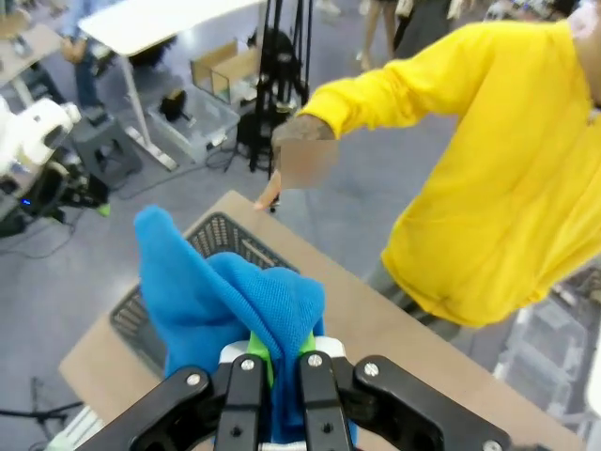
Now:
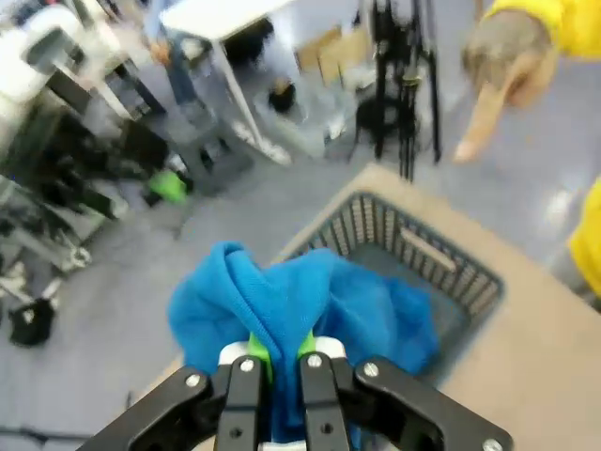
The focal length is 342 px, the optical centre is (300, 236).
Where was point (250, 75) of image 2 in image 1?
[147, 78]
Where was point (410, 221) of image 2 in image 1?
[247, 235]
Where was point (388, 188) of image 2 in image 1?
[241, 207]
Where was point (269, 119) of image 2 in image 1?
[160, 124]
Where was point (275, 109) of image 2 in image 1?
[166, 115]
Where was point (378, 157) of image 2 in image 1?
[252, 170]
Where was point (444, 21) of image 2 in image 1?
[336, 41]
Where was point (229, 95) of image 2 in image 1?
[127, 98]
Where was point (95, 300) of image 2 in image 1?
[0, 290]
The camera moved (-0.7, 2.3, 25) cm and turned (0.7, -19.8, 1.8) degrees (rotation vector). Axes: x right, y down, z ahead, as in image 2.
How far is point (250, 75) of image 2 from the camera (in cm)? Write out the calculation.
In image 1: (147, 78)
Lens distortion: too large to triangulate
Depth by eye ≈ 243.3 cm
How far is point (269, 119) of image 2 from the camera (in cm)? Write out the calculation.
In image 1: (160, 124)
Lens distortion: too large to triangulate
Depth by eye ≈ 190.4 cm
